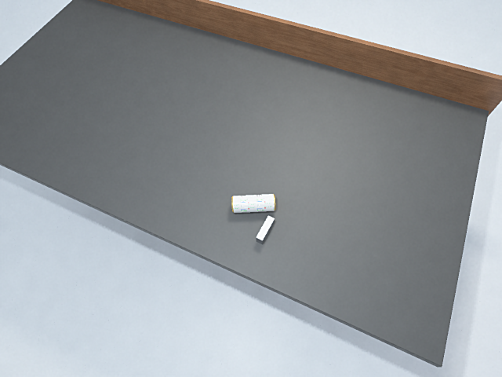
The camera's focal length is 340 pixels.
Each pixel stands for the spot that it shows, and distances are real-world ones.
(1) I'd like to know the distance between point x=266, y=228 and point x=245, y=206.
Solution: 92 millimeters
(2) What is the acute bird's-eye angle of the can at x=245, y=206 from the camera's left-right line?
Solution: 2°
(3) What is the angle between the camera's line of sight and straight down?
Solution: 28°
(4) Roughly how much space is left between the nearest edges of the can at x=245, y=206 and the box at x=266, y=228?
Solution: 21 millimeters
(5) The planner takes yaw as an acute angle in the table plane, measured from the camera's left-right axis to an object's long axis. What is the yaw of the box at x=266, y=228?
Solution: 61°
